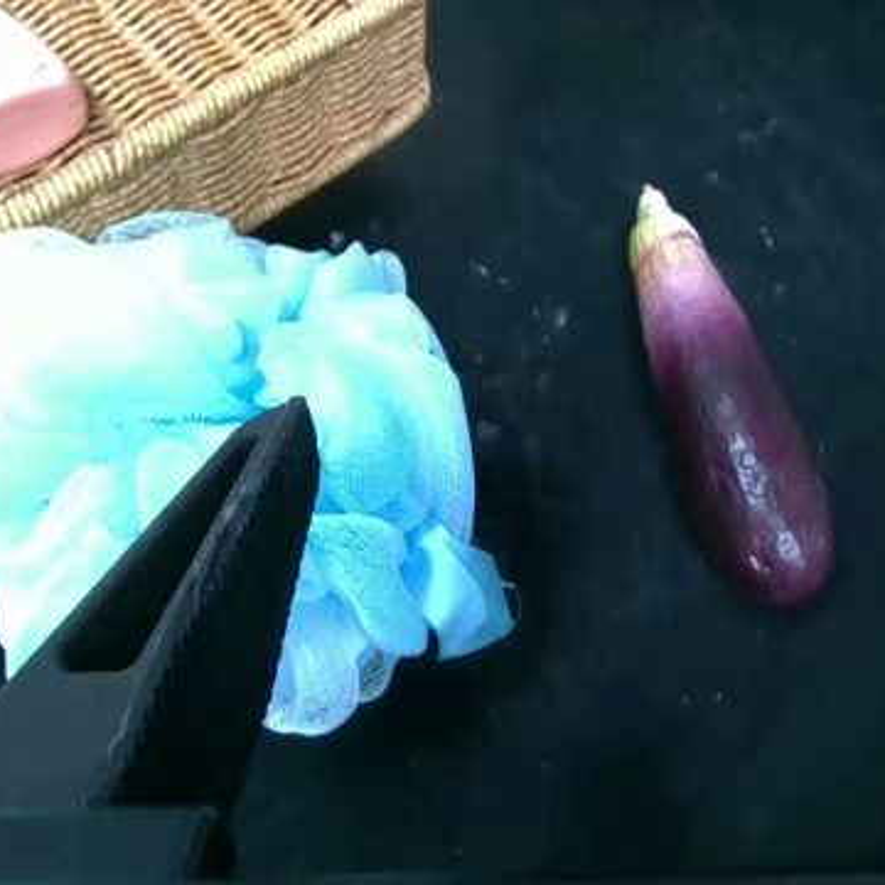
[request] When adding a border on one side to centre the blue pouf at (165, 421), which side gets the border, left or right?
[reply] left
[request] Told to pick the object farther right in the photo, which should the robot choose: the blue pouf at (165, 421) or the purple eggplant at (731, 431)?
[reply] the purple eggplant
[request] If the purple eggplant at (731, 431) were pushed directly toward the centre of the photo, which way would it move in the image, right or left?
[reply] left
